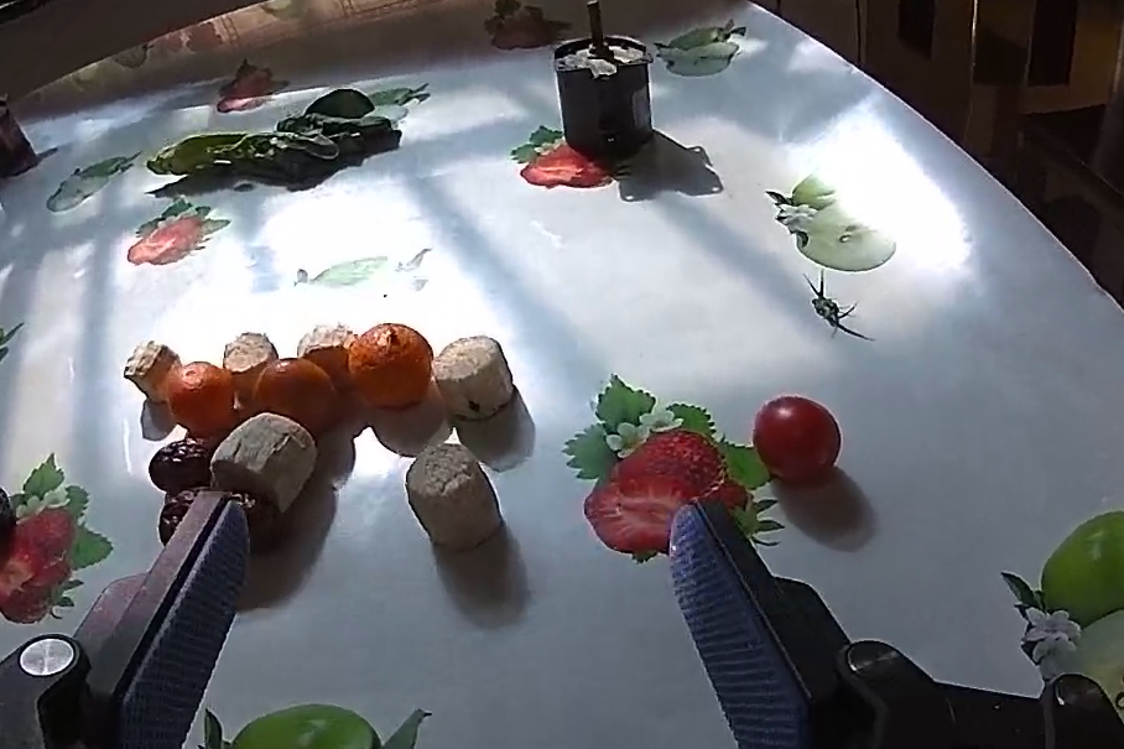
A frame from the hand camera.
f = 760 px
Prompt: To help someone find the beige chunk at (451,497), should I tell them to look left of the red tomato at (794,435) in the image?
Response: yes

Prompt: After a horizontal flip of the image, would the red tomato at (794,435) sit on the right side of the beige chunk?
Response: no

